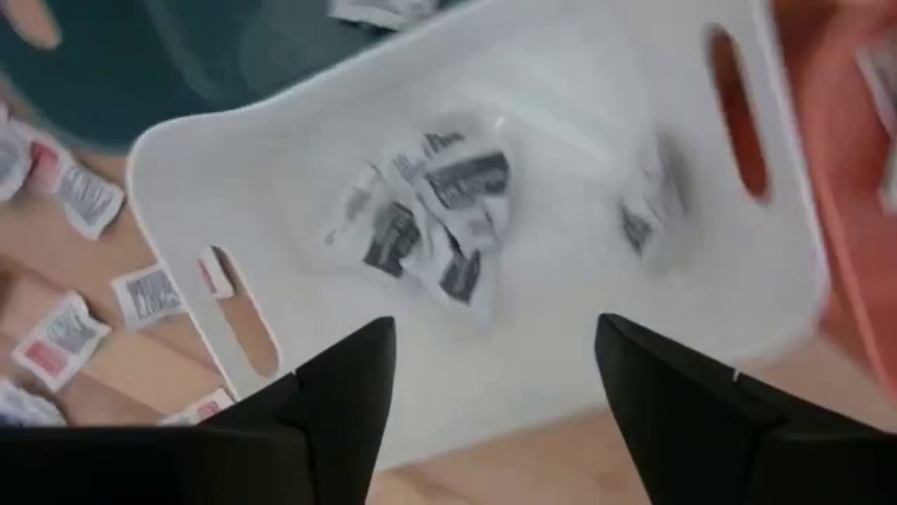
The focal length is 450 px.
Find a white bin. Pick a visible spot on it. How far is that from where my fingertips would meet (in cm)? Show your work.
Where the fingertips would meet: pixel (494, 330), depth ≈ 10.9 cm
White bin: pixel (561, 267), depth ≈ 21.9 cm
Forward = object depth - fingertip depth = 21.9 - 10.9 = 11.0 cm
Right of the fingertips ≈ 4.3 cm
Down from the fingertips ≈ -1.1 cm
Total distance = √(forward² + right² + down²) = √(11.0² + 4.3² + (-1.1)²) = 11.9 cm
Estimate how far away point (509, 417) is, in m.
0.242
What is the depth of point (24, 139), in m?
0.231
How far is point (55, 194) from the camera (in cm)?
23.7
